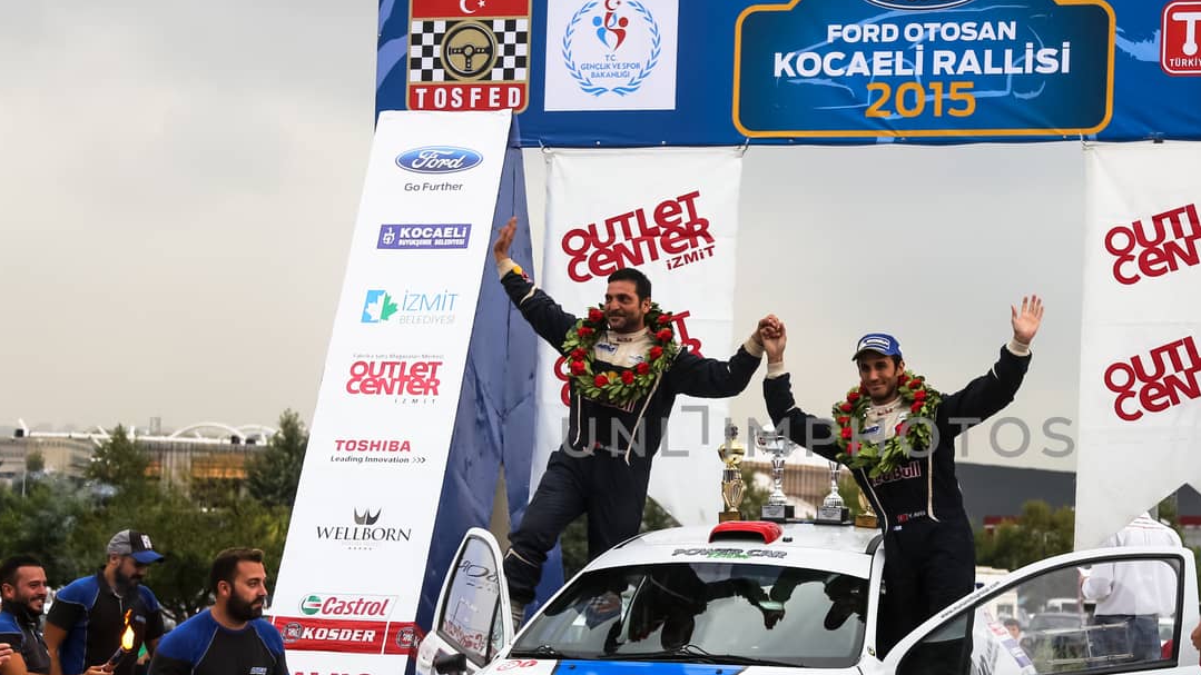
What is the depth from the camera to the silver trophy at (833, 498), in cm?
868.0
